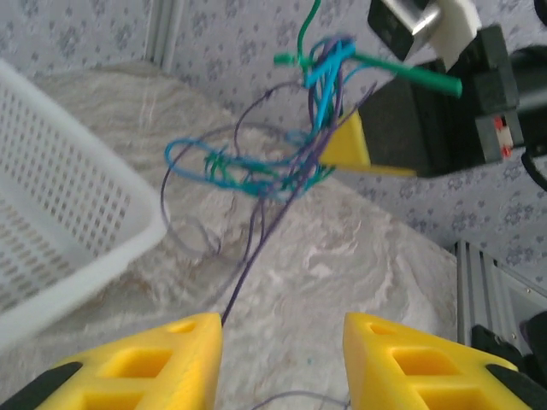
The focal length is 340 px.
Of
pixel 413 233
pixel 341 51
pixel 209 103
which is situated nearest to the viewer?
pixel 341 51

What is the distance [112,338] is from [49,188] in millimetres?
152

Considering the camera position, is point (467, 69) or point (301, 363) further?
point (301, 363)

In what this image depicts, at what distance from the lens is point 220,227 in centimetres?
41.9

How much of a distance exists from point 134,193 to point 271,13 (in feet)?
1.59

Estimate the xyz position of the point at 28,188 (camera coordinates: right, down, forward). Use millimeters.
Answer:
(-243, -17, 324)

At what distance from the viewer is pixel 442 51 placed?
21.0cm

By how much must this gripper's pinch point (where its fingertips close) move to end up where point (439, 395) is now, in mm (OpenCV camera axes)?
(27, -1, -34)

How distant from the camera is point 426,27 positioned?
0.656 feet

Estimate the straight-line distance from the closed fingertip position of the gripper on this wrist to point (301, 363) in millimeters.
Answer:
266

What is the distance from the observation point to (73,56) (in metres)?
0.56

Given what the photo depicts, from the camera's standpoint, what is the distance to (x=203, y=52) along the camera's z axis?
0.69 meters

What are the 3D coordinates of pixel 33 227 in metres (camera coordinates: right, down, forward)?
(-0.231, 0.021, 0.314)

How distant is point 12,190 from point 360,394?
15.04 inches

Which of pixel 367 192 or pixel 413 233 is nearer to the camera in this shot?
pixel 413 233

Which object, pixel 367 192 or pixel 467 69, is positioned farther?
pixel 367 192

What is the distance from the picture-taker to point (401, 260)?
0.52 m

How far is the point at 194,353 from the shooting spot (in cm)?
6.9

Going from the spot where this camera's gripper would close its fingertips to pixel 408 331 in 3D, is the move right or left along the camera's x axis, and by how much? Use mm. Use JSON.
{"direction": "right", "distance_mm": 29}

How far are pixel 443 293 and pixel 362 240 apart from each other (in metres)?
0.14

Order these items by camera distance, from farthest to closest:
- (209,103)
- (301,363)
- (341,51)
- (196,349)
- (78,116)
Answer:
(209,103)
(78,116)
(301,363)
(341,51)
(196,349)

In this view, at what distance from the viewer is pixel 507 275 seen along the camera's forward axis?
60.9 cm

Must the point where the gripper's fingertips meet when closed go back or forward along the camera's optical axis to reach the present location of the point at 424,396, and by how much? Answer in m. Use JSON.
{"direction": "back", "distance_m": 0.035}

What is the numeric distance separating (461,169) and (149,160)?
392 millimetres

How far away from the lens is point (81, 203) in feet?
0.98

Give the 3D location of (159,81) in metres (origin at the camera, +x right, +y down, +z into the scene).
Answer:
(-0.223, -0.233, 0.628)

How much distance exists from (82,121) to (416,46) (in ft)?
1.43
